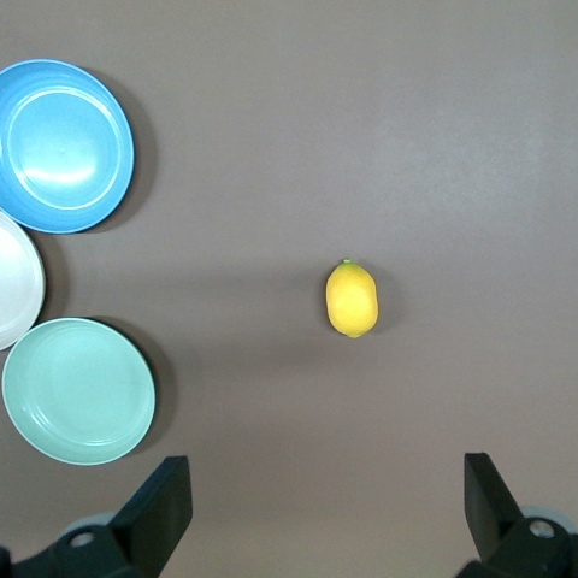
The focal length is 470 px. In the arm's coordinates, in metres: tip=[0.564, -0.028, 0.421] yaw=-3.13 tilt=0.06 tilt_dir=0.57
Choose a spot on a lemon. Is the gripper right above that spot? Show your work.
Lemon: pixel (352, 295)
Going straight down, the gripper lands at: (363, 295)
Error right in the picture: about -0.013 m
Error up in the picture: about 0.000 m
Picture right, in the arm's axes = (cos(yaw), sin(yaw)) = (cos(-3.13), sin(-3.13)) = (-1.000, -0.012)
Picture up, in the arm's axes = (-sin(yaw), cos(yaw)) = (0.012, -1.000)
Move = error right * picture right + error up * picture up = -0.013 * (-1.000, -0.012) + 0.000 * (0.012, -1.000) = (0.013, 0.000) m
New position = tip + move = (0.564, -0.028) + (0.013, 0.000) = (0.577, -0.028) m
Distance to move = sqrt(0.013^2 + 0.000^2) = 0.013 m
Lined up (within 0.02 m)? 0.013 < 0.02, so yes
